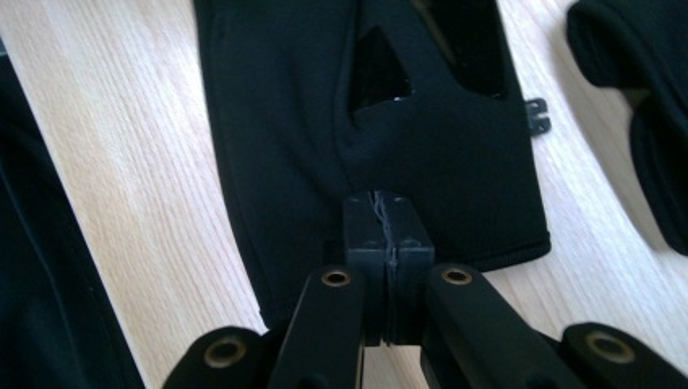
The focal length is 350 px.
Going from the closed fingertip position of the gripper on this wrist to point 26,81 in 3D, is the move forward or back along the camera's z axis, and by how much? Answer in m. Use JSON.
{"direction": "forward", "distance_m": 0.023}

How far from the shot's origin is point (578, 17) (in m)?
0.105

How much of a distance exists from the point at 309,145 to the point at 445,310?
2.31 inches

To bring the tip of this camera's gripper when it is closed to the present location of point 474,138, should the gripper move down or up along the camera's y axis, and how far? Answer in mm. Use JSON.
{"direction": "up", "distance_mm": 23}

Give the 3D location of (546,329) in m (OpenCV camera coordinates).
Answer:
(0.062, 0.041, 0.107)

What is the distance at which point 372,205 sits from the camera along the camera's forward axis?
0.096 m

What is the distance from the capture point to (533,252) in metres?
0.108

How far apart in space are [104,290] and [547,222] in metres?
0.158

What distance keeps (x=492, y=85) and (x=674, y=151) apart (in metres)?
0.054

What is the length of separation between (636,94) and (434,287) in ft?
0.314

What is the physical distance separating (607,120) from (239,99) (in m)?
0.112

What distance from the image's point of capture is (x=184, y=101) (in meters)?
0.126

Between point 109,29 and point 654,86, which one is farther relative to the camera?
point 109,29

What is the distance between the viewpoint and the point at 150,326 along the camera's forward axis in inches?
4.81

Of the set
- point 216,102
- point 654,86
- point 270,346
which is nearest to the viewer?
point 270,346

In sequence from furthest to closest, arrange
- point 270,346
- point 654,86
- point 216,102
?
point 216,102, point 654,86, point 270,346

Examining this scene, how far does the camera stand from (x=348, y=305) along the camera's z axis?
6.3 cm

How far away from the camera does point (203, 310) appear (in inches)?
4.72

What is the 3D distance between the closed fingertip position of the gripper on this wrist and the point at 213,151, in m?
0.060

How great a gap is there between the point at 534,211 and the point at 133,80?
0.146 m

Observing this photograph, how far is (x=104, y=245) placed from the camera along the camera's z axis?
0.126 m

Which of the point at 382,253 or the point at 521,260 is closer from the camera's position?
the point at 382,253

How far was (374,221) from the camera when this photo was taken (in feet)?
0.289

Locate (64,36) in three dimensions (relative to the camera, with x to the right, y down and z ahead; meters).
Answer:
(-0.107, -0.061, 0.134)

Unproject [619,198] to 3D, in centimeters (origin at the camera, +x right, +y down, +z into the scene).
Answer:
(8.4, 0.1, 10.6)

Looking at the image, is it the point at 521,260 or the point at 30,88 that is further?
the point at 30,88

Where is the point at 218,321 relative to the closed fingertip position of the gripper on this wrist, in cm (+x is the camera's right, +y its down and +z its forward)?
(-5.1, 3.5, 0.7)
